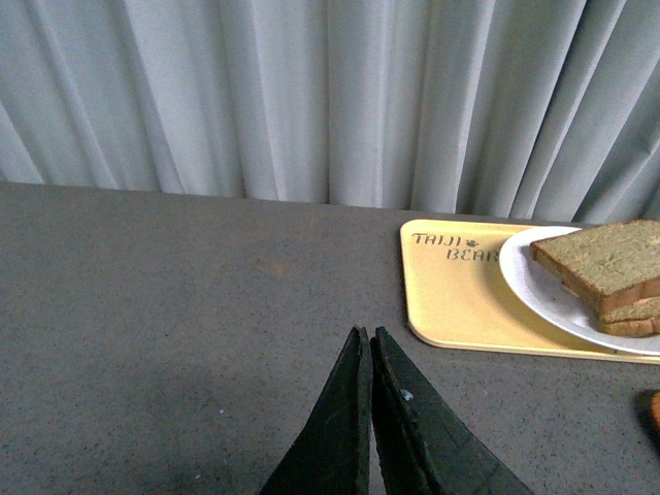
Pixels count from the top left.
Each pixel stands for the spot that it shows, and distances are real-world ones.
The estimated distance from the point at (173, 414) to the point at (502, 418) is 0.264 m.
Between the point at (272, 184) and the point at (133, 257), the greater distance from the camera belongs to the point at (272, 184).
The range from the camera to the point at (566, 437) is 0.314 m.
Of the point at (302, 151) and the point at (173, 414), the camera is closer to the point at (173, 414).
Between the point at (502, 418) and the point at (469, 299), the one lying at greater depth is the point at (469, 299).
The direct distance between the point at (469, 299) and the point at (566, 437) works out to 0.167 m.
